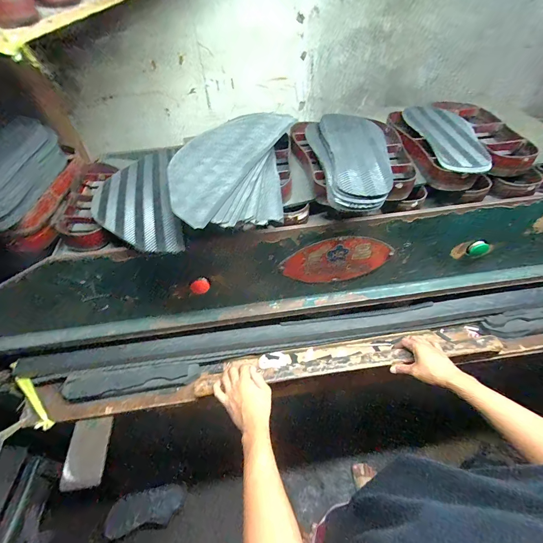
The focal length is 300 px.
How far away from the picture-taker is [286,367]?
2.202 feet

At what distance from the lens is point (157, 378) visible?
27.29 inches

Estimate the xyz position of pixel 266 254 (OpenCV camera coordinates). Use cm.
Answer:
(-1.0, -3.4, 59.8)

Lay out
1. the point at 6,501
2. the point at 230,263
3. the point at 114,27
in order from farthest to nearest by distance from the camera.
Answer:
the point at 114,27 > the point at 6,501 > the point at 230,263

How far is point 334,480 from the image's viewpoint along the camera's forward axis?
127.3cm

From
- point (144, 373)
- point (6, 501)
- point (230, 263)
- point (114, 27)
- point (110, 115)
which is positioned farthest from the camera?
point (110, 115)

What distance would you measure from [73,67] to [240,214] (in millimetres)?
1362

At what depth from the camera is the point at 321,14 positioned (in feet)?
4.104

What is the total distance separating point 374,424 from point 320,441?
0.254 meters

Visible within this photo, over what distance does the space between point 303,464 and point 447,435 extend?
632 millimetres

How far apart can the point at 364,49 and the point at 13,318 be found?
5.560 ft

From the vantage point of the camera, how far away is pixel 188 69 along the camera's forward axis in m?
1.384

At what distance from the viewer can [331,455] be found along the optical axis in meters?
1.321

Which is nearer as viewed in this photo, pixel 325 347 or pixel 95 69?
pixel 325 347

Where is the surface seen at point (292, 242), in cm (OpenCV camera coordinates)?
(4.1, -5.6, 57.8)

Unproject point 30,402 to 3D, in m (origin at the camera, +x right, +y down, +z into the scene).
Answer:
(-0.534, 0.292, 0.669)

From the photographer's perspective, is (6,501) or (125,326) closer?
(125,326)

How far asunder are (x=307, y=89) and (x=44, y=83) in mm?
1175

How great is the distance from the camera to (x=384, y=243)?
0.609 metres

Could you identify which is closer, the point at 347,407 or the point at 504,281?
the point at 504,281

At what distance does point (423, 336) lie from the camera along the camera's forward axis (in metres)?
0.738

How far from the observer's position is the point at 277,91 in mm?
1543

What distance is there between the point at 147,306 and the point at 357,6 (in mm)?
1387
